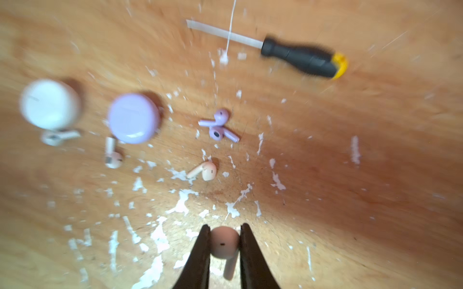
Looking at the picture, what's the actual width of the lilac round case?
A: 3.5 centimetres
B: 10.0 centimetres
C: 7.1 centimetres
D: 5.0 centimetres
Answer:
D
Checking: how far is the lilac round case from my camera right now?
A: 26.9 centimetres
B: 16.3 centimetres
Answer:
B
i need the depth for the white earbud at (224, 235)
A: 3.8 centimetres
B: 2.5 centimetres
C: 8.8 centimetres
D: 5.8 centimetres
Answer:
C
